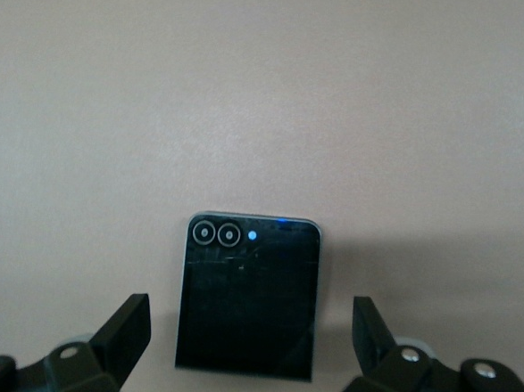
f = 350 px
- Which way, and how far, should the hand shift sideways to be centered on the small squarish black flip phone at (247, 302)? Reply in plain English.
- Probably 5 mm left.
- What's the distance to the small squarish black flip phone at (247, 302) from the camera position? Reply in plain English.
- 182 mm or so.
